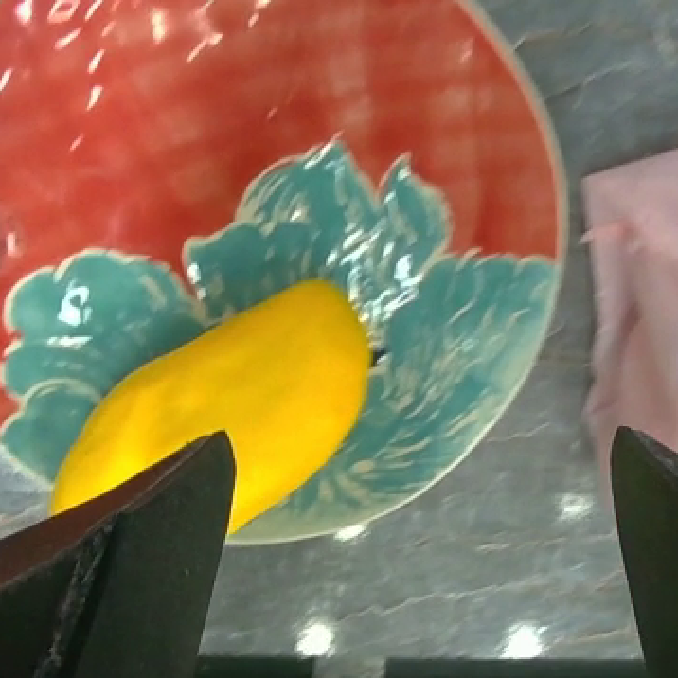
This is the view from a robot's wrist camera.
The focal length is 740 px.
1. Which side edge of the frame is the patterned plate @ (214,105) closest to: left or right?
left
2. Turned upside down, would this picture show the yellow mango on the gripper's left?
no
3. If the camera pans right, does the patterned plate @ (214,105) leave the frame earlier or later than whatever is at the centre right now?
earlier
